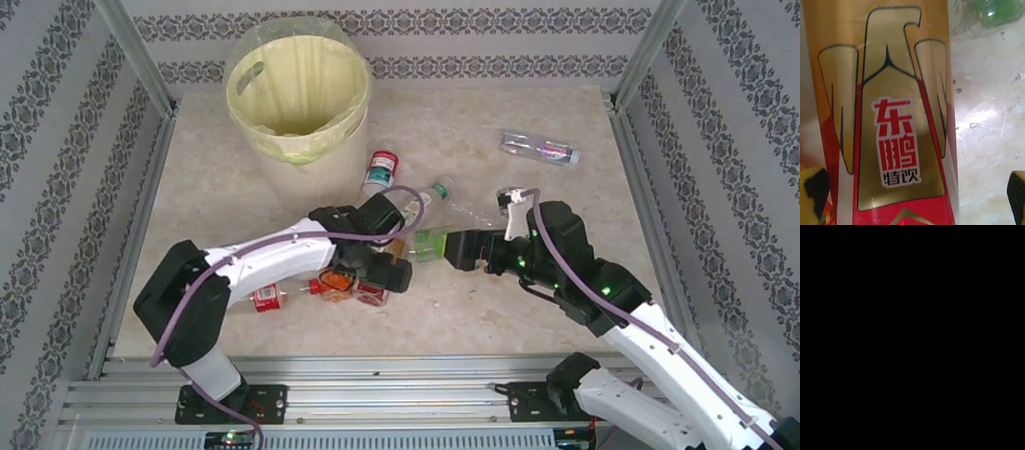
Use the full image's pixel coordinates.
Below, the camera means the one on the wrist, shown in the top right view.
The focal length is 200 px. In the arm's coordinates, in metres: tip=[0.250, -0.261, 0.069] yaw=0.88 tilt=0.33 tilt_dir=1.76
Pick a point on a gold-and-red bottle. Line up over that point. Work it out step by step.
Gold-and-red bottle: at (895, 111)
Going straight down, the gripper lands at: (918, 179)
Error right in the picture ~ -0.012 m
Error up in the picture ~ 0.036 m
Picture right, in the arm's axes = (cos(yaw), sin(yaw)) = (cos(0.88), sin(0.88)) = (0.637, 0.771)
Picture up, in the arm's axes = (-sin(yaw), cos(yaw)) = (-0.771, 0.637)
Move = error right * picture right + error up * picture up = -0.012 * (0.637, 0.771) + 0.036 * (-0.771, 0.637) = (-0.035, 0.014) m
Target = tip + move = (0.250, -0.261) + (-0.035, 0.014) = (0.215, -0.247) m
Distance to move = sqrt((-0.035)**2 + 0.014**2) = 0.038 m
Lined up before moving (within 0.02 m)? 0.038 >= 0.02, so no
